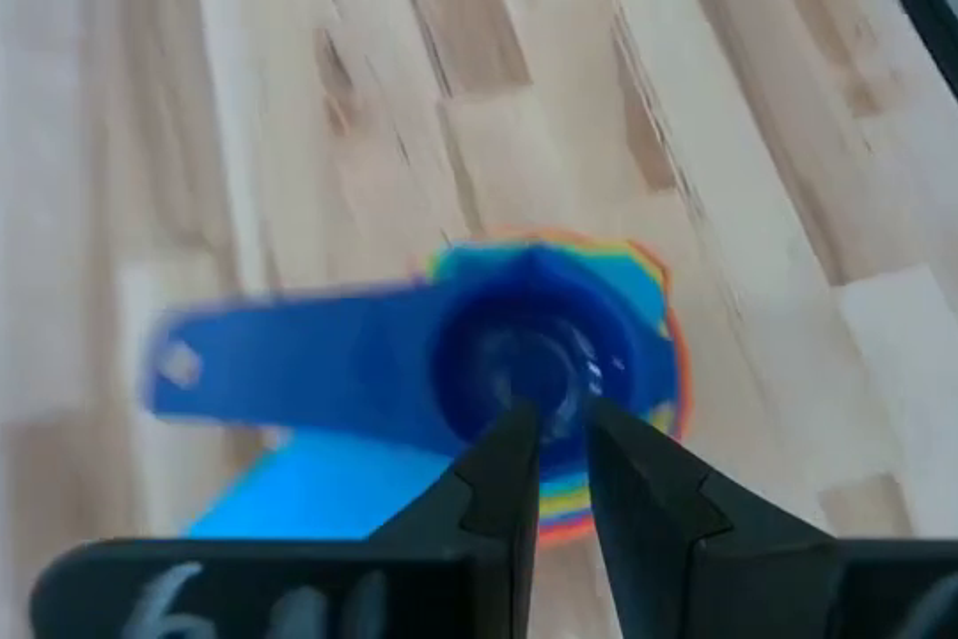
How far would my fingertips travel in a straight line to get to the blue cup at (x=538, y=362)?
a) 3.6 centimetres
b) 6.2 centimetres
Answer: a
